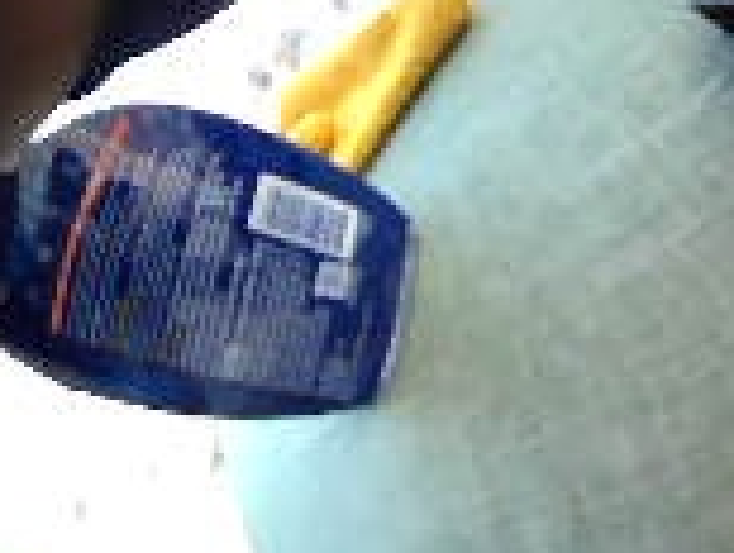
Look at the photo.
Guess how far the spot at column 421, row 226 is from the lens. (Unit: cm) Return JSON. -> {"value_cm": 14.9}
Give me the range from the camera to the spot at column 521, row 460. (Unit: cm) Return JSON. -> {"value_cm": 7.9}
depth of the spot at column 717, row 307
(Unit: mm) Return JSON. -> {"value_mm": 49}
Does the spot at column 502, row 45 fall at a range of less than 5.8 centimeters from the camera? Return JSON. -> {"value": false}
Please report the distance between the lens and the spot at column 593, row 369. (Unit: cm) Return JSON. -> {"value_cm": 7.0}
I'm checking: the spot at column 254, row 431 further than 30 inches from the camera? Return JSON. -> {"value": false}
